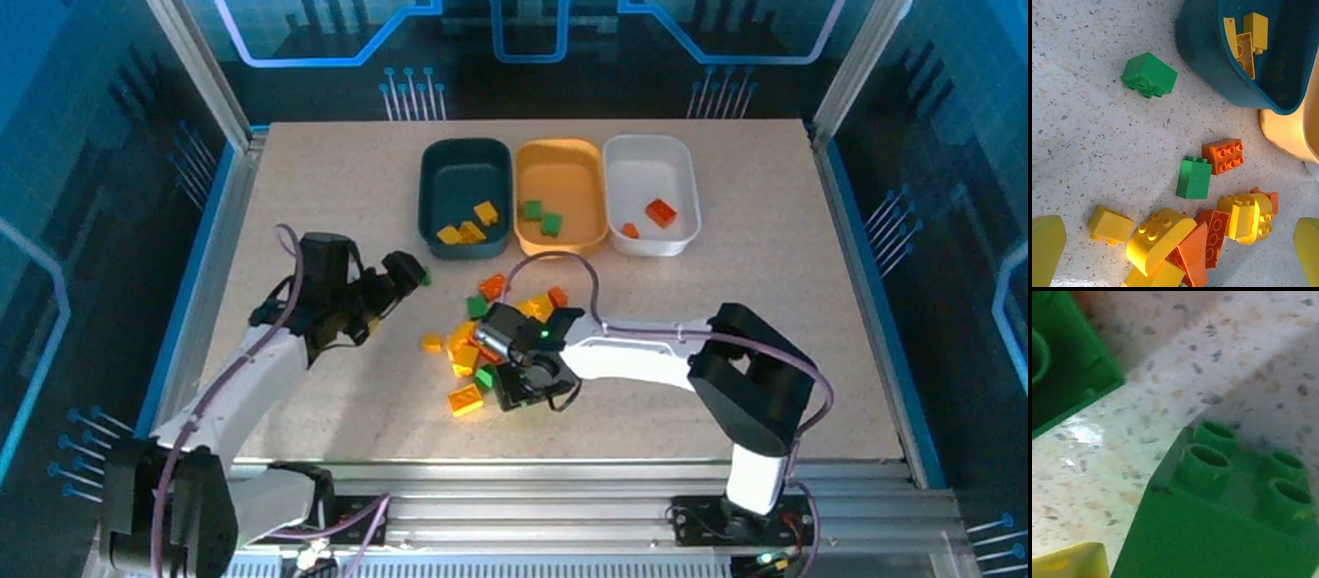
Checking: how far is the spot at pixel (1271, 559) from my camera right now? Reply in plain English.

About 7.1 centimeters.

what depth is the spot at pixel (1209, 567) at
Reply in plain English.

It's roughly 7.4 centimeters from the lens.

checking depth order, the spot at pixel (1057, 489) or the spot at pixel (1067, 350) nearer the camera? Reply in plain English.

The spot at pixel (1067, 350) is nearer.

Say the depth of the spot at pixel (1064, 541). Reply in plain English.

11.5 centimeters, roughly.

How far does the spot at pixel (1244, 425) lie from the point of view of this shot? Reply in plain English.

Estimated at 9.5 centimeters.

Estimate the camera's range to the spot at pixel (1156, 483). Reply in plain English.

About 7.2 centimeters.

